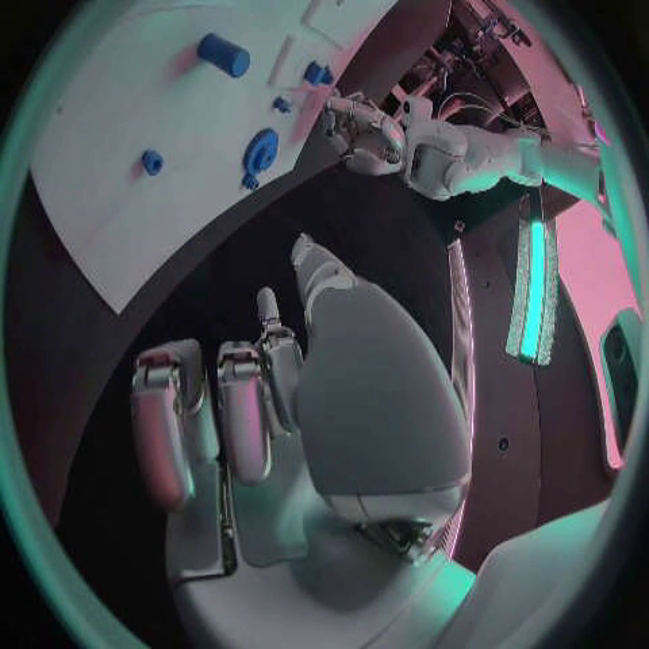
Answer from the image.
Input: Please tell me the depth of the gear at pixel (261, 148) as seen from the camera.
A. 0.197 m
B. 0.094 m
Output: A
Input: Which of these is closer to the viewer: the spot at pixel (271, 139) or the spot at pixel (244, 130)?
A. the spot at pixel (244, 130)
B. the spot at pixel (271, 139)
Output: A
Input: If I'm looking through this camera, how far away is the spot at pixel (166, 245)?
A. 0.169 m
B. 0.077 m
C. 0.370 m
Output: A
